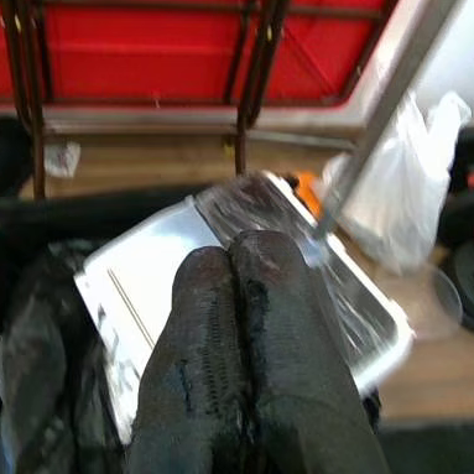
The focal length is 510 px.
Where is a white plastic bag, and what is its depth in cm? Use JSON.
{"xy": [391, 211], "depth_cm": 102.5}
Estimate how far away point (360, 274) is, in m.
0.57
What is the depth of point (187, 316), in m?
0.07
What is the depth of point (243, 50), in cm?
89.7
